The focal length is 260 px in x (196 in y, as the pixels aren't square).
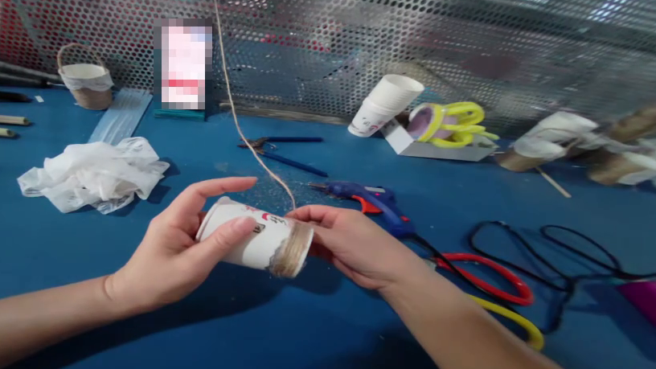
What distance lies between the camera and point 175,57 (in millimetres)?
365

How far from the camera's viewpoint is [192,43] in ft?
1.252

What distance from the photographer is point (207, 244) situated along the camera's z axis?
0.473 ft

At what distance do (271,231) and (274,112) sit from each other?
0.439 meters

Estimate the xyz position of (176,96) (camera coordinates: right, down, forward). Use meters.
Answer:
(-0.240, -0.193, 0.365)

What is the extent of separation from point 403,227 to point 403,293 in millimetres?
150

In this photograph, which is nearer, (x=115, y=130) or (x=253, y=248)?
(x=253, y=248)

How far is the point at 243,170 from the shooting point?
359 mm

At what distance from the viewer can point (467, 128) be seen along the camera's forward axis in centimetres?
52.6

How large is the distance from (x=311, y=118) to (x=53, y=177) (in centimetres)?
47.6

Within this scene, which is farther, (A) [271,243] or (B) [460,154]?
(B) [460,154]

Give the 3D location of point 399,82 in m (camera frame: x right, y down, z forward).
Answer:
(0.105, -0.224, 0.494)

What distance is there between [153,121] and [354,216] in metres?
0.377

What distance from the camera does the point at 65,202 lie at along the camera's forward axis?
0.660 ft

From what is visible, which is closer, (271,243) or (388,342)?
(271,243)

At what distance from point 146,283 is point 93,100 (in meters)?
0.426

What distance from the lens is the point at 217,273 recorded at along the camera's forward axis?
232 mm

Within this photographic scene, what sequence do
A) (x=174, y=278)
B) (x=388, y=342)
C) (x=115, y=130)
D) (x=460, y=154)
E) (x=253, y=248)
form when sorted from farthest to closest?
(x=460, y=154) → (x=115, y=130) → (x=388, y=342) → (x=253, y=248) → (x=174, y=278)

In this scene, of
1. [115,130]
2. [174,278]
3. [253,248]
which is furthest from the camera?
[115,130]

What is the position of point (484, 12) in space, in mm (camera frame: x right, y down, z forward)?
(207, -331, 479)

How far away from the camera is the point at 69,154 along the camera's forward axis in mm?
208

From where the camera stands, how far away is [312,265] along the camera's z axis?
272 millimetres

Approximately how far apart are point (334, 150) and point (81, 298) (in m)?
0.448
